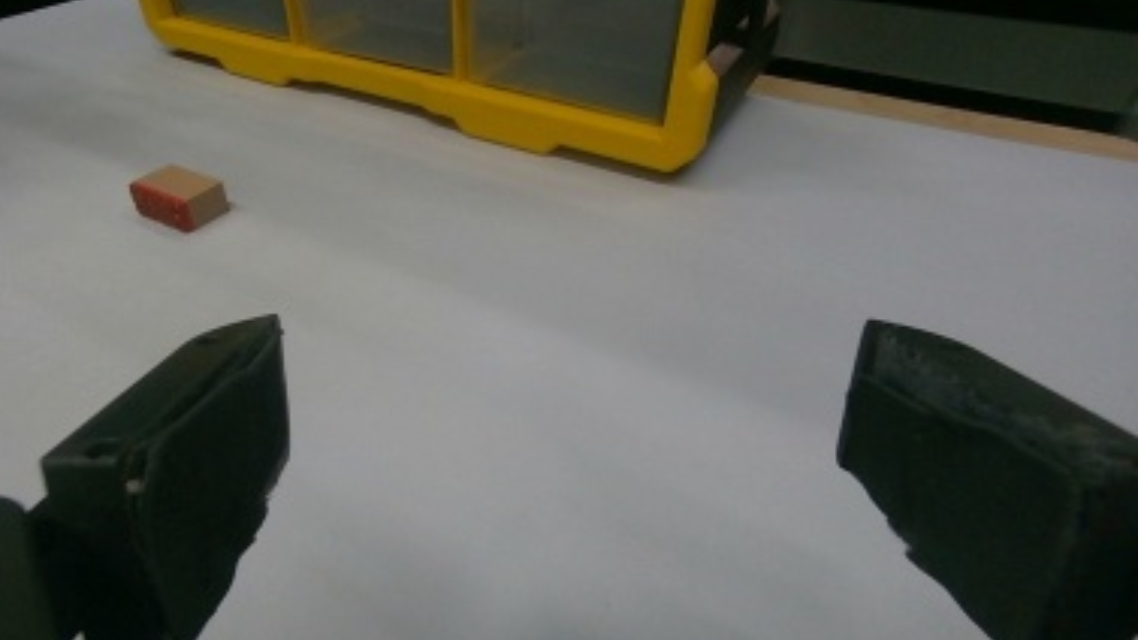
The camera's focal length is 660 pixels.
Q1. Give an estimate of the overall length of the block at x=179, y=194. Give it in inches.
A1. Maybe 1.7 in.

